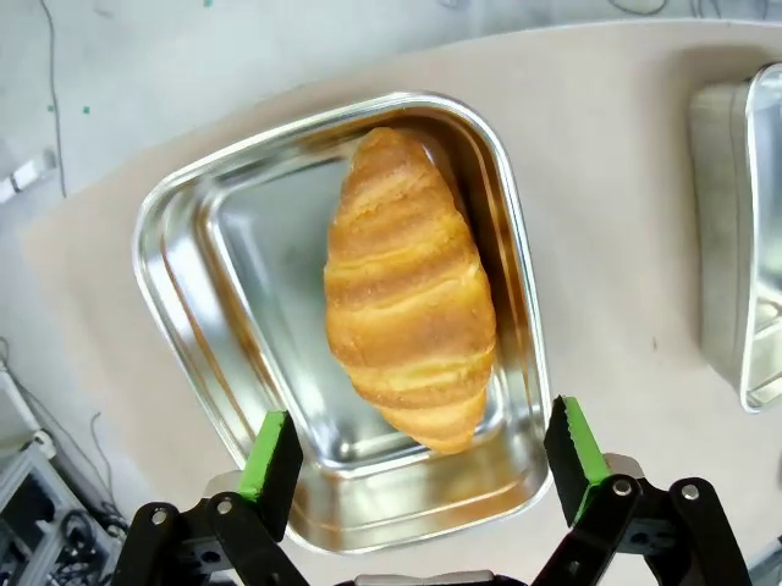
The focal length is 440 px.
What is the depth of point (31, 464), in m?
1.13
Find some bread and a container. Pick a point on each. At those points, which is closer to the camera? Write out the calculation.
Bread: pixel (411, 329), depth ≈ 15.8 cm
Container: pixel (229, 247), depth ≈ 18.5 cm
Compare the depths: 15.8 < 18.5
Closer: bread
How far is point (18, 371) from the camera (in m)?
1.17
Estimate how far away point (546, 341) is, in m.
0.22
